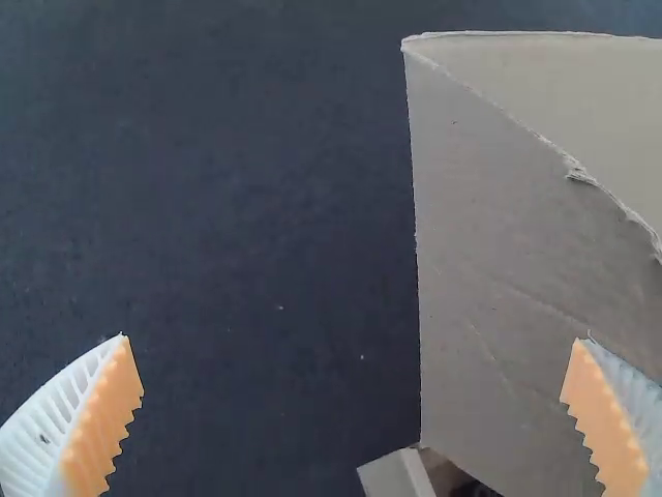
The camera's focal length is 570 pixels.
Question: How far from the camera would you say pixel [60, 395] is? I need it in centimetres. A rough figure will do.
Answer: Approximately 10 cm

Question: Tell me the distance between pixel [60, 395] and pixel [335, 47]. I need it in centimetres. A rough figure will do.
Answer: Approximately 33 cm

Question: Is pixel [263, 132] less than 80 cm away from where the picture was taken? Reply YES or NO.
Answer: YES

